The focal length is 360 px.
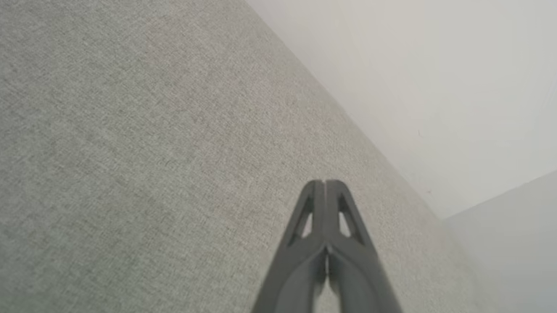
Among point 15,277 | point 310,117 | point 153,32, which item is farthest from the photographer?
point 310,117

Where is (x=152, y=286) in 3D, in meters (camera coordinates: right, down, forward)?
(-0.057, 0.060, 0.179)

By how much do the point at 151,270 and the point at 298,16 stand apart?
20.65 inches

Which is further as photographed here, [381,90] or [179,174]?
[381,90]

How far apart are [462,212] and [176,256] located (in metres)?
0.763

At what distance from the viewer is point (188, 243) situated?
20.1 centimetres

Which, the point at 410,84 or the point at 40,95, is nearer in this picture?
the point at 40,95

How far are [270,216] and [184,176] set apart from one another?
6.4 centimetres

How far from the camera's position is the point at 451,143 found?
69.2 centimetres

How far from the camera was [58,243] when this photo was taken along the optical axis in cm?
16.2

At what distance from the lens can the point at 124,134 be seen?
206mm

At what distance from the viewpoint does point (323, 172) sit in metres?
0.319

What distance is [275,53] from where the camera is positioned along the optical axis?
1.278 ft

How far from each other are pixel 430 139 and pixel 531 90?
0.679 feet

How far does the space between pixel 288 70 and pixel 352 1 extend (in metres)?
0.267

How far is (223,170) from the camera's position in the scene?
0.789ft

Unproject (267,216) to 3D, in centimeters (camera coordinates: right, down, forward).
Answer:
(-0.6, 4.0, 24.7)

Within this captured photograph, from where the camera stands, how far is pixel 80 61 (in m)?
0.211

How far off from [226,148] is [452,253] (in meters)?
0.368

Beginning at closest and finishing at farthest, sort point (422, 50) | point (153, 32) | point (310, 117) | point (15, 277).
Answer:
point (15, 277) → point (153, 32) → point (310, 117) → point (422, 50)

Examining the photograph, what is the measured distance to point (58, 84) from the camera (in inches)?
7.66

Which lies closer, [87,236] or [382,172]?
[87,236]

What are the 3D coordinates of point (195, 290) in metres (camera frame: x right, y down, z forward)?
(-0.041, 0.067, 0.192)
